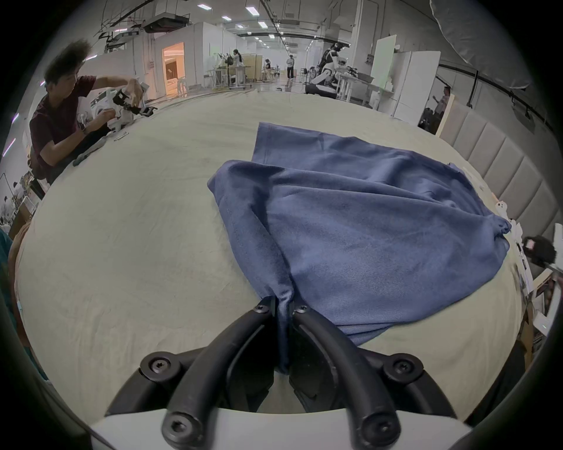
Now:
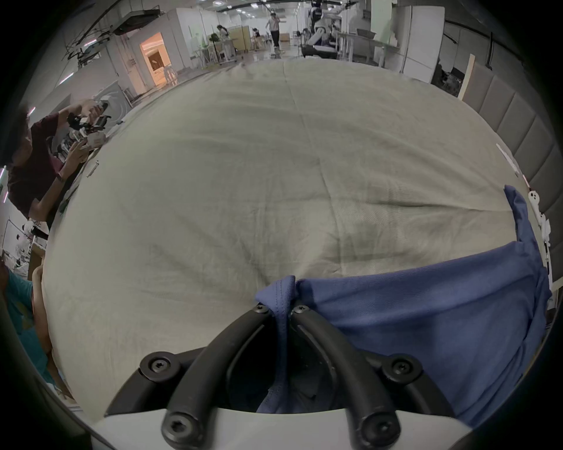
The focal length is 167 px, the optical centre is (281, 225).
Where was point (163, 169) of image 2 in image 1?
[210, 132]
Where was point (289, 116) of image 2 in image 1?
[295, 123]
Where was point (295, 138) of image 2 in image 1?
[298, 131]
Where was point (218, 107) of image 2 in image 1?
[247, 112]
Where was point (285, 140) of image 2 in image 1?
[293, 131]
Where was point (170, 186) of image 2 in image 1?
[218, 139]
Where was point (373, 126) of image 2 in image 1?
[346, 134]
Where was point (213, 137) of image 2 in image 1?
[247, 124]
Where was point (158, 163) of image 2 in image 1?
[205, 130]
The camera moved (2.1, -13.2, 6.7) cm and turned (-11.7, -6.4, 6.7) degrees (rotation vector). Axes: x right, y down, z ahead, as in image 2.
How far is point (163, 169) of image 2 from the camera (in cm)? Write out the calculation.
Same point in image 1: (210, 132)
Lens distortion: too large to triangulate
Estimated depth: about 16.0 cm
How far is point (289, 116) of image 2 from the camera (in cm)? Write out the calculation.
Same point in image 1: (295, 123)
Lens distortion: too large to triangulate
Estimated depth: about 18.2 cm
